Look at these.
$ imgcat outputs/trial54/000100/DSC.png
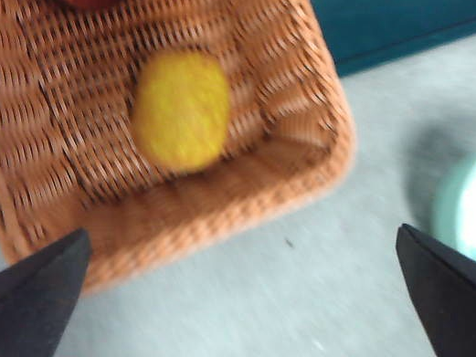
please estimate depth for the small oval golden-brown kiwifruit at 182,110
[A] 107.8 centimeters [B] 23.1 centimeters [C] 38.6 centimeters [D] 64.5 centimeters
B
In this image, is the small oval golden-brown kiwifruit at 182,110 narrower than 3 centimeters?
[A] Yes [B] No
B
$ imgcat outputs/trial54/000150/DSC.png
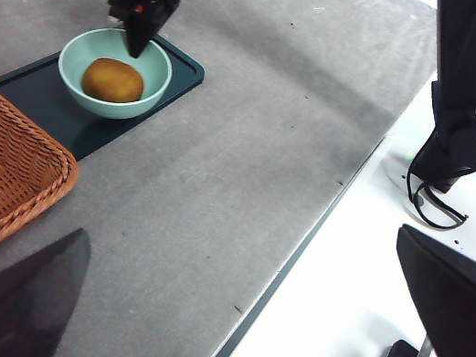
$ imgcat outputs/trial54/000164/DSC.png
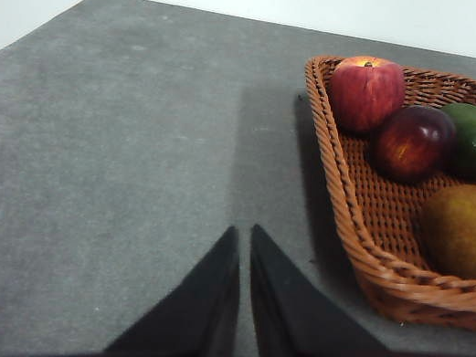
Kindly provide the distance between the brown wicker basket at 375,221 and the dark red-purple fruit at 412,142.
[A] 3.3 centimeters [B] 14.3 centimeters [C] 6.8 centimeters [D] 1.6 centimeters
C
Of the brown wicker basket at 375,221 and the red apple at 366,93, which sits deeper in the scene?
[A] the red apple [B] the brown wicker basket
A
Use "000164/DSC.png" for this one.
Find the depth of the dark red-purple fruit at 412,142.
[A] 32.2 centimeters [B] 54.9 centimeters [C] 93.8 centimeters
A
